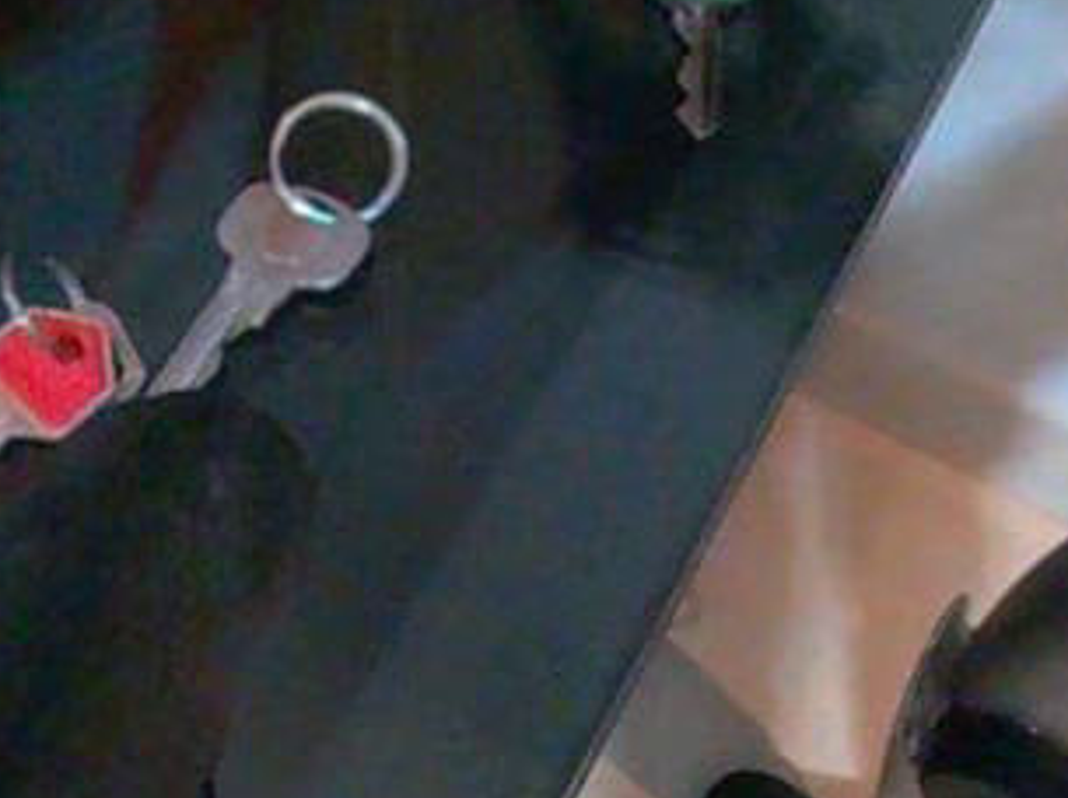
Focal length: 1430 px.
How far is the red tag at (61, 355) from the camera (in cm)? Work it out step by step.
Physical size ≈ 1.8 cm
Edge pixels: (16, 401), (95, 322)
Apparent size = √((95 - 16)² + (401 - 322)²) = 112 px
Depth = focal length × physical size / apparent size = 1430 × 1.8 / 112 = 23.0 cm
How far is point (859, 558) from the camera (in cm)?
93.7
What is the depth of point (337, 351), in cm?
24.0
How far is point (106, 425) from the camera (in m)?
0.092
